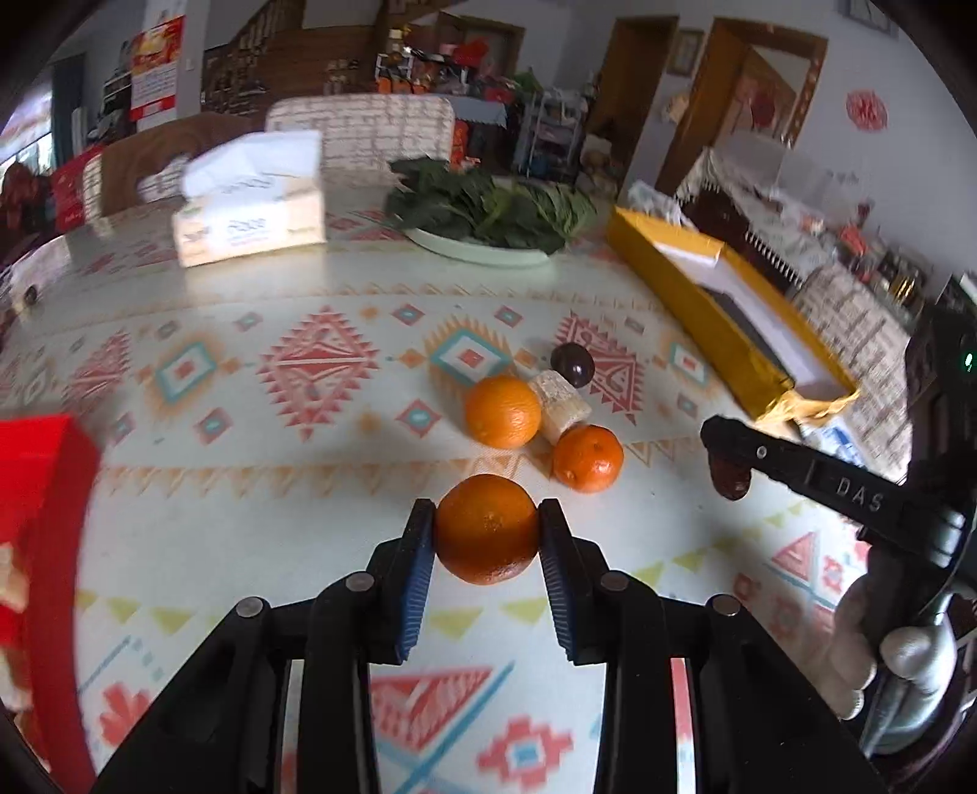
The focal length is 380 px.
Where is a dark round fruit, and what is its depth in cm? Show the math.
Pixel: (571, 360)
Edge pixels: (556, 347), (592, 378)
Size in the image = √((592 - 556)² + (378 - 347)²) = 48 px
Physical size ≈ 2.8 cm
Distance = focal length × physical size / size in the image = 380 × 2.8 / 48 = 22.2 cm
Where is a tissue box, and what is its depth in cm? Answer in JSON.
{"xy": [259, 213], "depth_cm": 23.7}
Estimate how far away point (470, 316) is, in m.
0.26
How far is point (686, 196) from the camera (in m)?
1.39
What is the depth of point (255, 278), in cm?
24.6
